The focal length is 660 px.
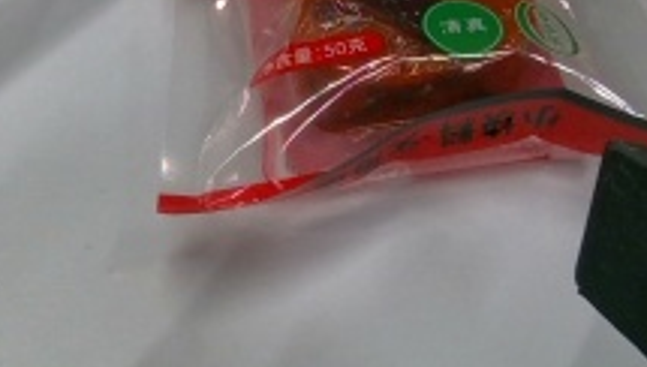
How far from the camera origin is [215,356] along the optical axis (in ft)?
0.445

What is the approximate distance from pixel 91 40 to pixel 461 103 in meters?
0.105

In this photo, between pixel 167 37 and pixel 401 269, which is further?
pixel 167 37

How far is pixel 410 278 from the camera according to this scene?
0.480ft

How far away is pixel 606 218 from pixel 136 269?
0.097m

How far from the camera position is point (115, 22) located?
0.184 metres

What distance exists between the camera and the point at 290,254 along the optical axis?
148mm

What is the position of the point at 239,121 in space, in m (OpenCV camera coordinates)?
(-0.022, -0.016, 0.165)

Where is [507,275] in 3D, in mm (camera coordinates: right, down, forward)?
(39, 20, 148)

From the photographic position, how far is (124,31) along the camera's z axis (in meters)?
0.182

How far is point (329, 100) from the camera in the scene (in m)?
0.148

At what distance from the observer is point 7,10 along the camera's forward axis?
185 mm

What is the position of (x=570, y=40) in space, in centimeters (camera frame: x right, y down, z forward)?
(5.6, -3.3, 15.9)

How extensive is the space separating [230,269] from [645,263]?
0.085m

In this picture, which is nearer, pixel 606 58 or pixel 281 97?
pixel 281 97

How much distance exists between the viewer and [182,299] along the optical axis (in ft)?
0.465

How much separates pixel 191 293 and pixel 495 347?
64mm

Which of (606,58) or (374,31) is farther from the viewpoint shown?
(606,58)

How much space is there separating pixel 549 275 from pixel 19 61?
0.482ft

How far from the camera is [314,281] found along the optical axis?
145 mm
